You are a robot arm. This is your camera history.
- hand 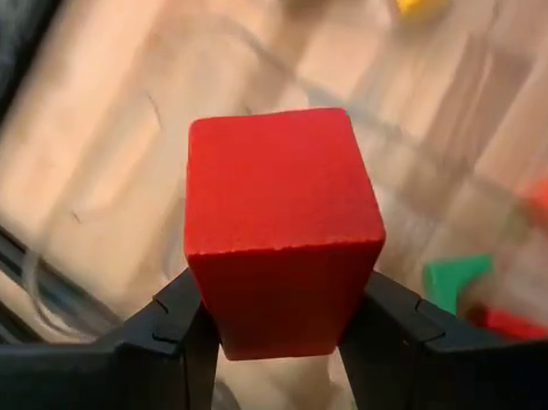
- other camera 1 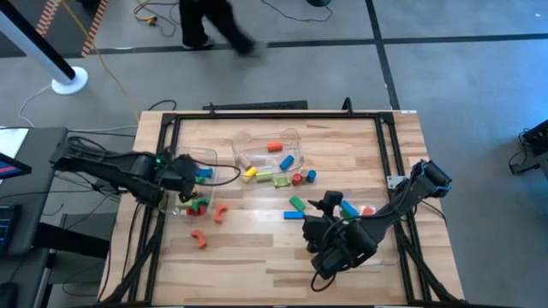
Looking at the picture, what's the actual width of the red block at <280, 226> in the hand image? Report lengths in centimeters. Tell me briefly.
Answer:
Something like 3.0 centimeters.
